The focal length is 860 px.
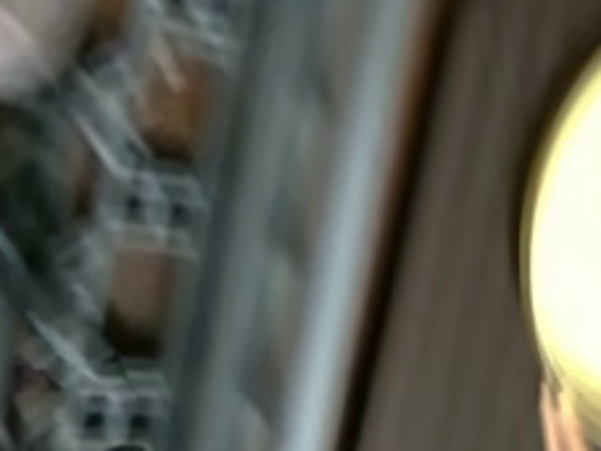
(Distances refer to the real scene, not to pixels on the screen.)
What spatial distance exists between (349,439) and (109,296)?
0.11 meters

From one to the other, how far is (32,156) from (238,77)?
0.211 feet

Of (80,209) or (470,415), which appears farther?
(470,415)

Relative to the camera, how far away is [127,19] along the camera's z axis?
263 millimetres

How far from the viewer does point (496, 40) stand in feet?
1.05

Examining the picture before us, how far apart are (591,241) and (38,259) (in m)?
0.21

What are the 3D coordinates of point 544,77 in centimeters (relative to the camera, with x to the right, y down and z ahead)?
(9.7, -5.9, 33.1)

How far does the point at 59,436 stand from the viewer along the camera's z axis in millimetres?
273

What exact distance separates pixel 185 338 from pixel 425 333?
98 millimetres

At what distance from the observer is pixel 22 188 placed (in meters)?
0.26

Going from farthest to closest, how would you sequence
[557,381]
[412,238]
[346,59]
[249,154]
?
[557,381], [412,238], [249,154], [346,59]

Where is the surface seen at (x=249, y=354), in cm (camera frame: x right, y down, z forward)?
(-1.3, 3.5, 23.7)

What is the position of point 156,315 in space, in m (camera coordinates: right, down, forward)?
(-0.045, 0.028, 0.283)

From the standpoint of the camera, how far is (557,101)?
0.34 m

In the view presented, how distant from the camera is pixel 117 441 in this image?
280 mm

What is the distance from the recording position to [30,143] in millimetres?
256

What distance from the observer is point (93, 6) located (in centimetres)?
26.0

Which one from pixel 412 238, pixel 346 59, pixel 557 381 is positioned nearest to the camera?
pixel 346 59

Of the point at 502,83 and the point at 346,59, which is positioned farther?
the point at 502,83

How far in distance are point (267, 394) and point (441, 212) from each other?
0.416 feet

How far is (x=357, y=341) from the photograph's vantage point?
0.32 m

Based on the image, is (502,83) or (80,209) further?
(502,83)
